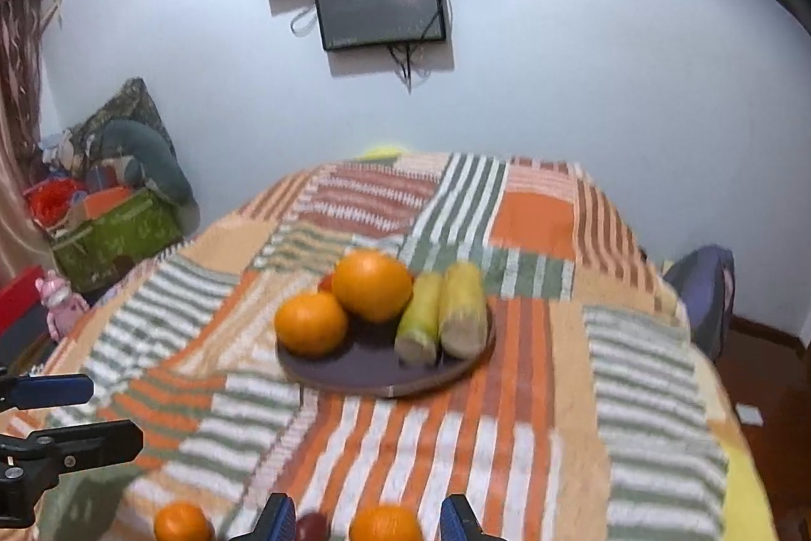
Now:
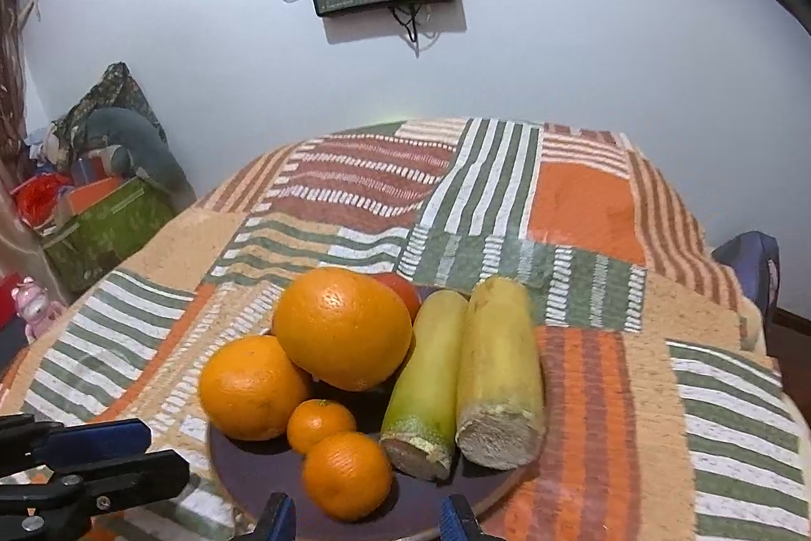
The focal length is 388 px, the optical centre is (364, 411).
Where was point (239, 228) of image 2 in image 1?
[273, 232]
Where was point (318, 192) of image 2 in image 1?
[335, 209]
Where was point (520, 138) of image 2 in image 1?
[490, 171]
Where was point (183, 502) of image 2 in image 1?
[259, 392]
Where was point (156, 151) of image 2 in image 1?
[166, 166]
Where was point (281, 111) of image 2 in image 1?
[285, 136]
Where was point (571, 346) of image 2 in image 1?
[512, 307]
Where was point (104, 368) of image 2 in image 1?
[169, 327]
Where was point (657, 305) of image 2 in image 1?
[584, 288]
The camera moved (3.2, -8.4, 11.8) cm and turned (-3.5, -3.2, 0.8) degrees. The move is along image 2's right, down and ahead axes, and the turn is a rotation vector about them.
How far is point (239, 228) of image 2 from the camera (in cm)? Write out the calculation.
Match in image 1: (273, 232)
Lens distortion: too large to triangulate
Depth by eye ≈ 38.2 cm
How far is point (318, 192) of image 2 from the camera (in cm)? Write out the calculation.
Match in image 1: (335, 209)
Lens distortion: too large to triangulate
Depth by eye ≈ 37.4 cm
